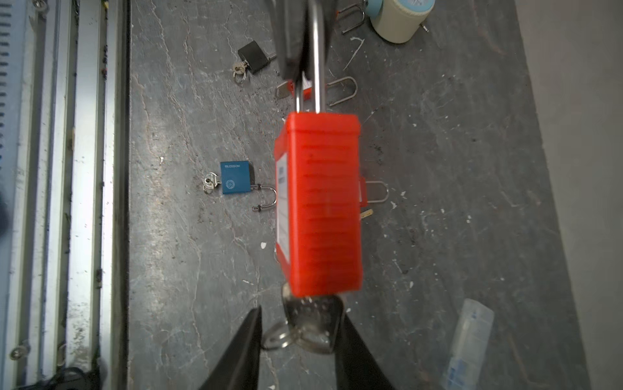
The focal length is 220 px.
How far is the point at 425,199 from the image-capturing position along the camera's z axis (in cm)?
34.9

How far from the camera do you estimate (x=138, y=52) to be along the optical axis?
277 millimetres

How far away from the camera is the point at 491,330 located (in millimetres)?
348

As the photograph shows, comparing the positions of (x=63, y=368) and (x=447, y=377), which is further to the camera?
(x=447, y=377)

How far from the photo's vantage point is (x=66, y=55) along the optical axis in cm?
25.7

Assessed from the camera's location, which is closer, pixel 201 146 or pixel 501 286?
pixel 201 146

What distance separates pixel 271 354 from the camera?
268 millimetres

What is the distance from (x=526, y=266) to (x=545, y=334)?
108 millimetres

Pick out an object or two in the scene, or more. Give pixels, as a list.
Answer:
- silver key (311, 321)

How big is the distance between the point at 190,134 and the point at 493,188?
494 millimetres

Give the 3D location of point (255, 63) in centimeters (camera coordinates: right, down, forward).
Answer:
(-5.8, -16.7, 30.0)

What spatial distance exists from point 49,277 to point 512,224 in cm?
65.6

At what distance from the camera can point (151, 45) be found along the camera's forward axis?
28.1cm

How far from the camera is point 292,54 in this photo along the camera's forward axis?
0.238ft

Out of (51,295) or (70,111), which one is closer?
(51,295)

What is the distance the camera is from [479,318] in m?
0.328

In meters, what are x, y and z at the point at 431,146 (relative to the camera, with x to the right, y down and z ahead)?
(0.221, -0.074, 0.364)

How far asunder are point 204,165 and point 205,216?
2.38 inches
